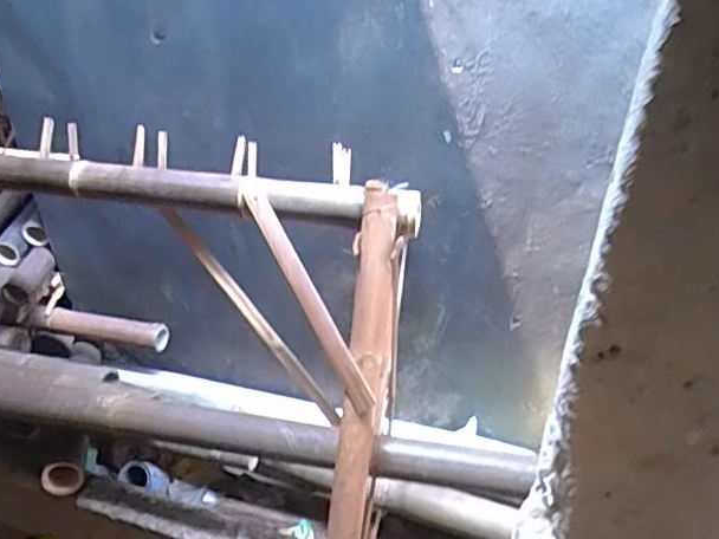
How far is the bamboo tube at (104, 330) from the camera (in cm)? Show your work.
Opposite edges: (40, 318), (169, 339)
Actual size ≈ 33.7 cm
Size in the image = sqrt((169 - 40)^2 + (339 - 318)^2) = 131 px
Focal length ≈ 670 px
Distance = focal length * actual size / size in the image = 670 * 33.7 / 131 = 172.4 cm
